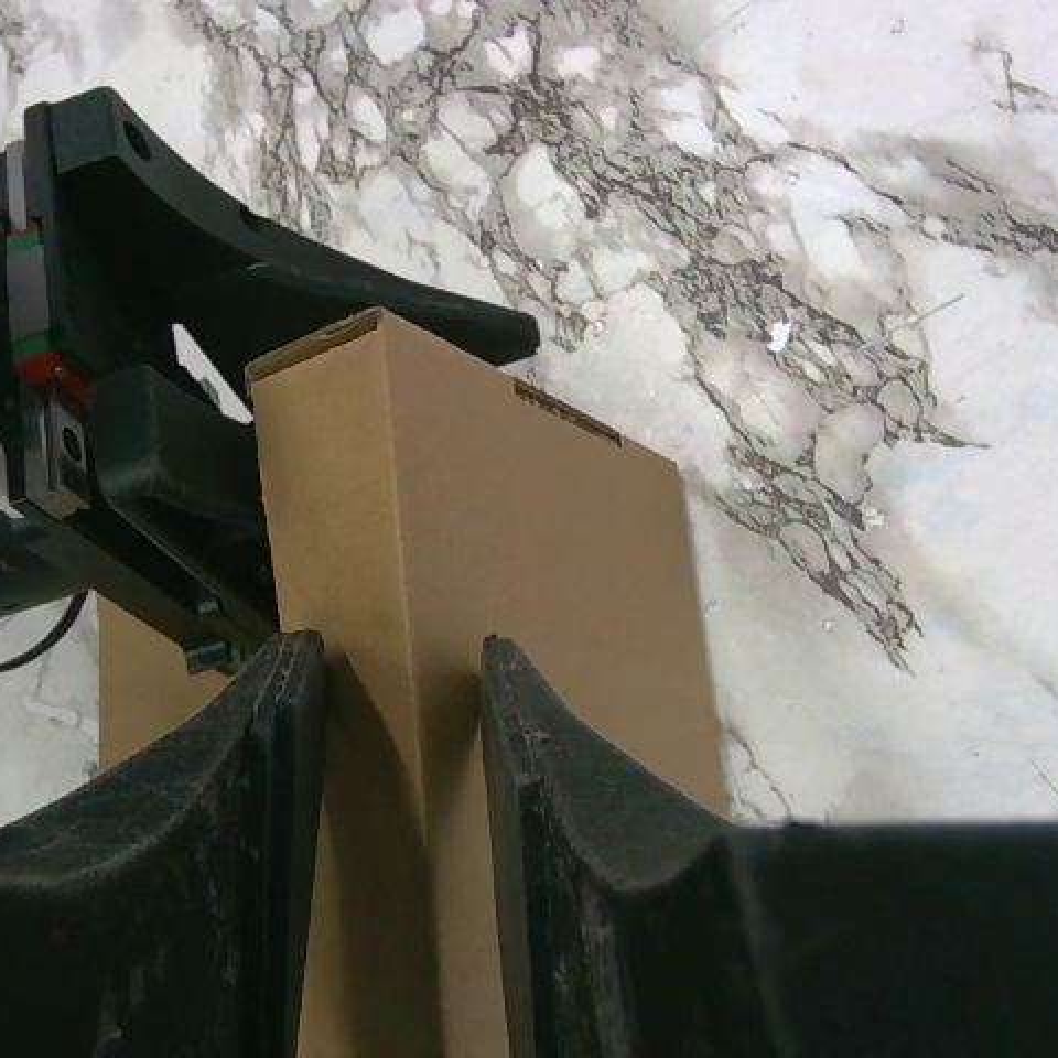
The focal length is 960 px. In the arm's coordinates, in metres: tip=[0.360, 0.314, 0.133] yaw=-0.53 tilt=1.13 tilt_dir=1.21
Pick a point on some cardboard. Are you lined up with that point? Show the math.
Cardboard: at (474, 516)
Going straight down, the gripper lands at: (404, 656)
Offset right in the picture ≈ 0.010 m
Offset up in the picture ≈ 0.023 m
Picture right, in the arm's axes = (cos(yaw), sin(yaw)) = (cos(-0.53), sin(-0.53)) = (0.863, -0.506)
Picture up, in the arm's axes = (-sin(yaw), cos(yaw)) = (0.506, 0.863)
Move = offset right · picture right + offset up · picture up = 0.010 · (0.863, -0.506) + 0.023 · (0.506, 0.863) = (0.020, 0.015) m
New position = tip + move = (0.360, 0.314) + (0.020, 0.015) = (0.380, 0.329) m
Distance to move = √(0.020² + 0.015²) = 0.025 m
Lined up (within 0.02 m)? 0.025 ≥ 0.02, so no
